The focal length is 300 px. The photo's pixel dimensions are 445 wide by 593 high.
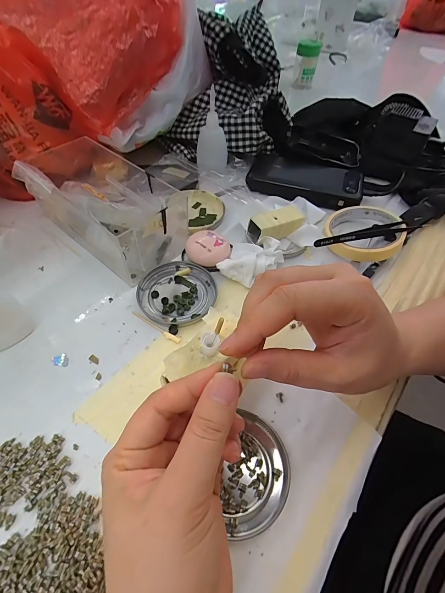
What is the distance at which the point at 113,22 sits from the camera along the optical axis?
32.0cm

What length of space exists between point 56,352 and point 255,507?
20.6 cm

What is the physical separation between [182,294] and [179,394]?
0.540ft

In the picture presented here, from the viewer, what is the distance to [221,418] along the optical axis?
14.6cm

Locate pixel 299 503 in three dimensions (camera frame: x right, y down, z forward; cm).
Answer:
(5.4, 14.5, 21.2)

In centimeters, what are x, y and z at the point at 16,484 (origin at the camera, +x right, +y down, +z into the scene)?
(-14.1, 12.9, 20.9)

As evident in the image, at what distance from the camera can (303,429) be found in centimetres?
23.8

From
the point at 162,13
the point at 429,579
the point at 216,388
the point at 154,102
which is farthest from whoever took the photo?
the point at 154,102

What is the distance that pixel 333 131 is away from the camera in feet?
1.519

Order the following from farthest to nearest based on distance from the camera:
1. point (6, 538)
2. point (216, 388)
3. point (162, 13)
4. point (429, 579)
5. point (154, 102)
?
point (154, 102)
point (162, 13)
point (429, 579)
point (6, 538)
point (216, 388)

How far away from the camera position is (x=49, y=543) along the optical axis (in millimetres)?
189

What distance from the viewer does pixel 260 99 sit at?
0.410 m

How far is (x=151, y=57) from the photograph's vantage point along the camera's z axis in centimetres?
36.6

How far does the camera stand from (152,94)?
39.4 cm

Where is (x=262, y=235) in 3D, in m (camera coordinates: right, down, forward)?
(0.045, -0.068, 0.340)

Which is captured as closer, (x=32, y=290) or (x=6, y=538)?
(x=6, y=538)

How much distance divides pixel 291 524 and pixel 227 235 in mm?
294

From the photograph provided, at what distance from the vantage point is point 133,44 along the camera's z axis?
330 millimetres

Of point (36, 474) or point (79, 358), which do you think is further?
point (79, 358)

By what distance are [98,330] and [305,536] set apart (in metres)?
0.231

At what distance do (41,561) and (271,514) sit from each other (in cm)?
14.5

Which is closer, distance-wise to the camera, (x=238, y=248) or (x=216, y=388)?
(x=216, y=388)

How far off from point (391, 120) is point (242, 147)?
22.6 cm
